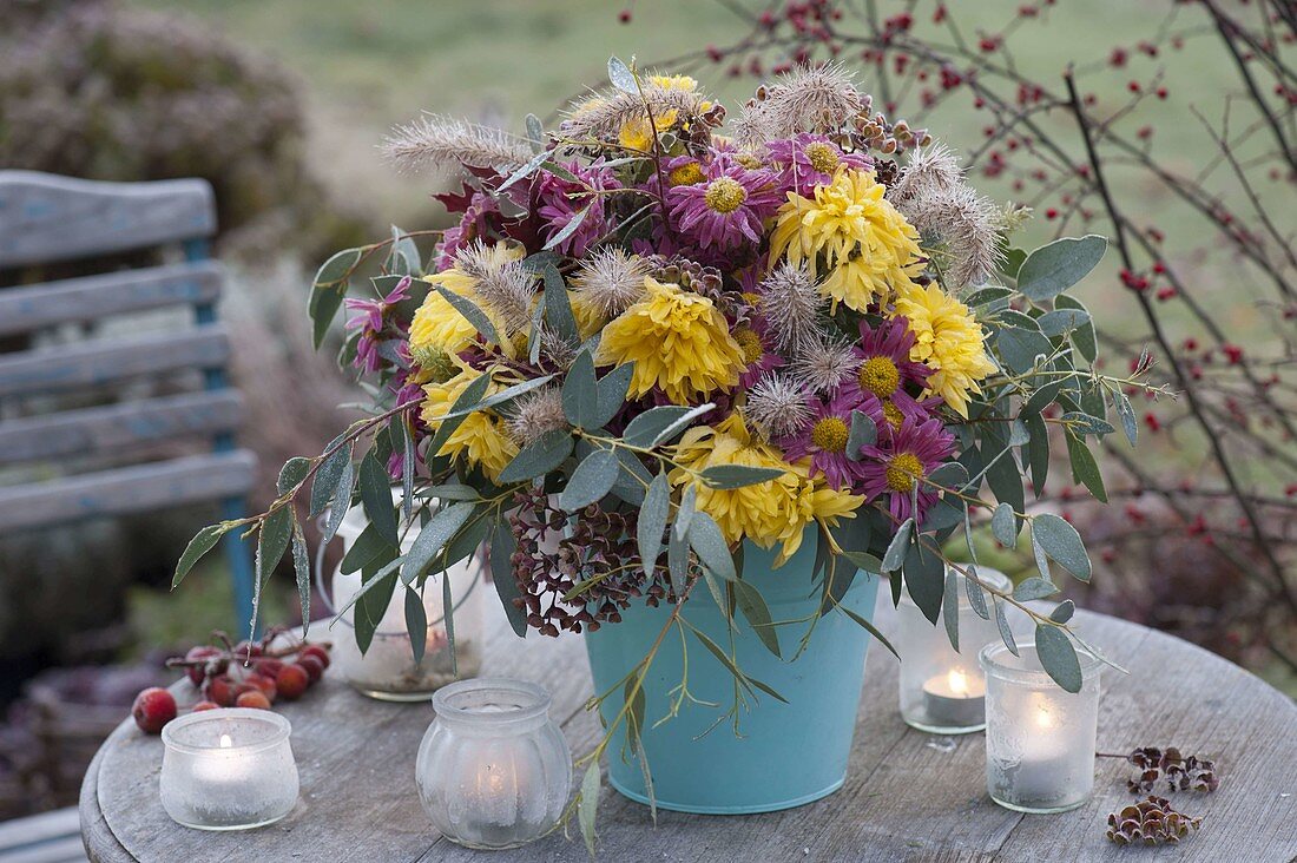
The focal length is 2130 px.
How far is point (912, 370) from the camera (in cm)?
117.9
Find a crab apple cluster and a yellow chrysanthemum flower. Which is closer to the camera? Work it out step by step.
Crab apple cluster: at (237, 678), depth ≈ 145.6 cm
Yellow chrysanthemum flower: at (757, 499), depth ≈ 113.7 cm
Depths: 113.7 < 145.6
Closer to the camera: yellow chrysanthemum flower
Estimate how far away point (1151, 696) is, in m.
1.43
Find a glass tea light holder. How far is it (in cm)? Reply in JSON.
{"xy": [1038, 732], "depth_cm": 125.8}
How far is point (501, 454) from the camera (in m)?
1.18
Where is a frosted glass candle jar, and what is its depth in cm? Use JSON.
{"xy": [394, 633], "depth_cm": 143.1}
